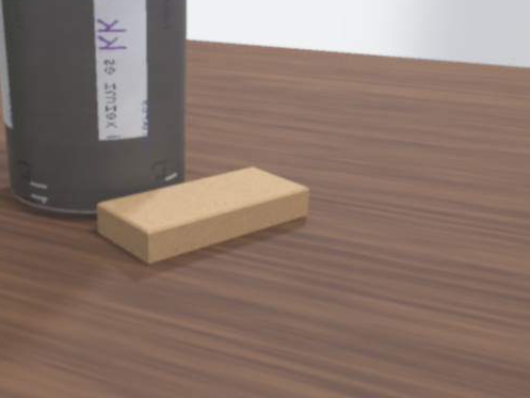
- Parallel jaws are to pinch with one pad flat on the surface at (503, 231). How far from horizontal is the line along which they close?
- 90 degrees.
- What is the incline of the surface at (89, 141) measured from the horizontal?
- 90 degrees.
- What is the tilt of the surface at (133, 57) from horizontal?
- 90 degrees.
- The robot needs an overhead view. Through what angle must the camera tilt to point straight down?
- 70 degrees.
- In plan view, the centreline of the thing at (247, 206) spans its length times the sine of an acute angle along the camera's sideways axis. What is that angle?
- 46 degrees.
